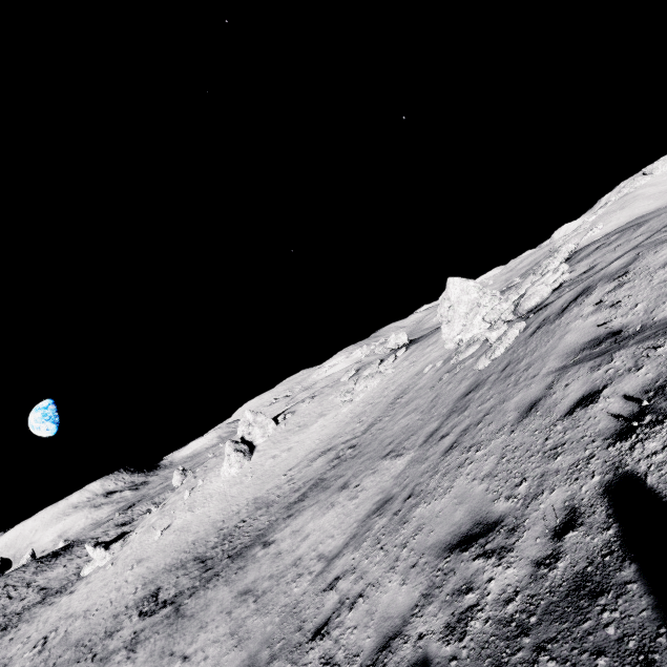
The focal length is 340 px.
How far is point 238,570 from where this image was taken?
12955 millimetres

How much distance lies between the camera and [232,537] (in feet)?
58.6

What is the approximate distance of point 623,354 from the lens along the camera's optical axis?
16.3ft

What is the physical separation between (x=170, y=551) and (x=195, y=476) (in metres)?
11.5

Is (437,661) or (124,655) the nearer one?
(437,661)

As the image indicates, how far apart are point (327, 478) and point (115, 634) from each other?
12.2m

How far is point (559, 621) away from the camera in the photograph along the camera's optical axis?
2836 millimetres

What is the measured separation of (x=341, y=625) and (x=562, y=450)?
4564 mm

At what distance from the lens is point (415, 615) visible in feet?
14.4

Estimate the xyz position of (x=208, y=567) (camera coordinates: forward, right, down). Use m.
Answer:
(16.04, -5.97, 11.23)

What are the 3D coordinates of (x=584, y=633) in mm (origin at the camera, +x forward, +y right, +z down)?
(2578, 1930, 2317)

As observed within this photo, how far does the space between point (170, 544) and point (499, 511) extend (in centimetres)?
2620

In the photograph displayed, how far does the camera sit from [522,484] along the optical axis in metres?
4.60

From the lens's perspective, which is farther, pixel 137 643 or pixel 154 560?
pixel 154 560

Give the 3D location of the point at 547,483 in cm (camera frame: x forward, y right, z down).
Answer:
(422, 270, 190)

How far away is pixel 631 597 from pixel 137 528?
43.1 metres

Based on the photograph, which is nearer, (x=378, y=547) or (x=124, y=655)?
(x=378, y=547)

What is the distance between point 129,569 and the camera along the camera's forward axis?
23081mm

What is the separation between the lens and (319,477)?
16523 mm

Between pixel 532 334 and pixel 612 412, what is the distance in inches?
211

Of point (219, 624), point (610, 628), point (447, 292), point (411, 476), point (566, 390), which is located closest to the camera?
point (610, 628)

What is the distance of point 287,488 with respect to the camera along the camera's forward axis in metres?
19.2

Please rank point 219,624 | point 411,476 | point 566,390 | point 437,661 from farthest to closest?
point 219,624, point 411,476, point 566,390, point 437,661
